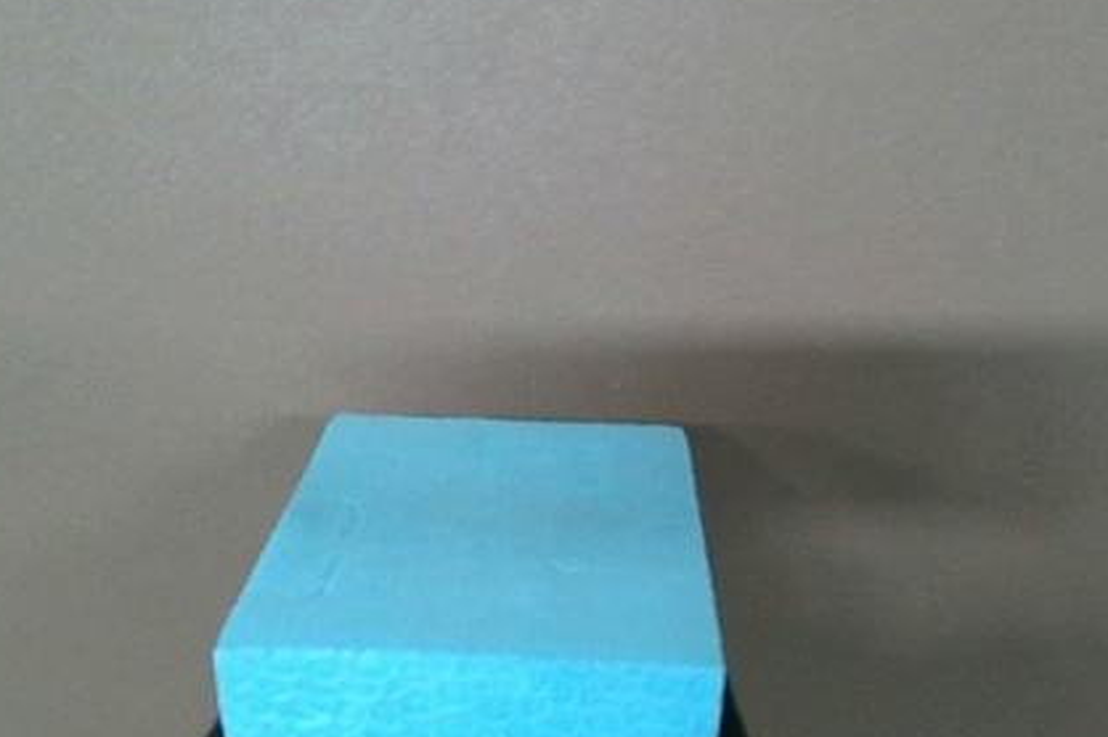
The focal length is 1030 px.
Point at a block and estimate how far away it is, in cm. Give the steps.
Pixel: (470, 674)
Opposite edges: (221, 697), (722, 697)
Size in pixels = 722 - 221 = 501 px
True size ≈ 5.7 cm
Distance from the camera = focal length × true size / size in pixels = 1030 × 5.7 / 501 = 11.7 cm
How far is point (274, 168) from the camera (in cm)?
19.3
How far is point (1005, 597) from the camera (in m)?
0.191
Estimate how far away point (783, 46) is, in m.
0.182
